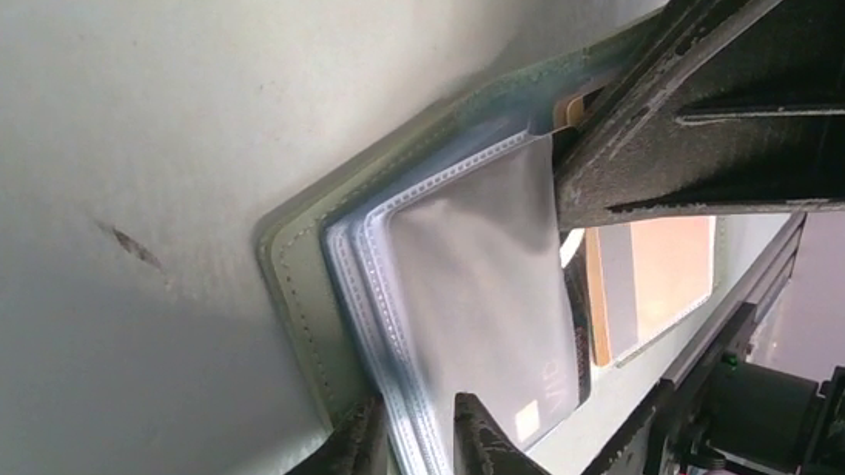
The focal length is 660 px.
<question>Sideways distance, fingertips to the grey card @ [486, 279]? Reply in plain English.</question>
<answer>The arm's lateral step to align the jaws with the grey card @ [486, 279] is 0.016 m right.</answer>
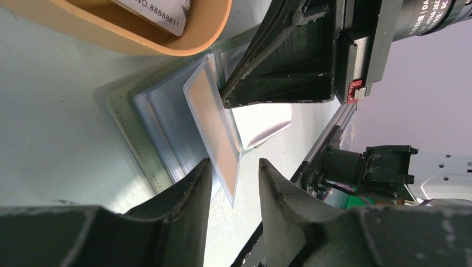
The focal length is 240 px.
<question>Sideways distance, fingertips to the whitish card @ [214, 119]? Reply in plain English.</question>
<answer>The arm's lateral step to align the jaws with the whitish card @ [214, 119] is 0.014 m left.</answer>
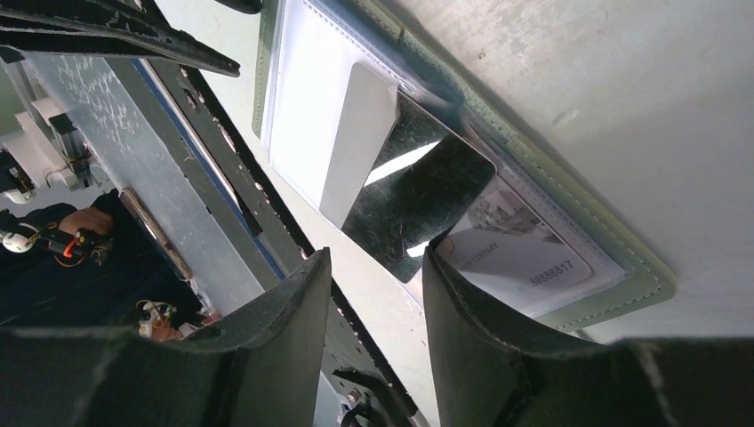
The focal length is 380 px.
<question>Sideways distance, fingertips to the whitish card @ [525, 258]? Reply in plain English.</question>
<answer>The arm's lateral step to align the jaws with the whitish card @ [525, 258] is 0.046 m right.</answer>
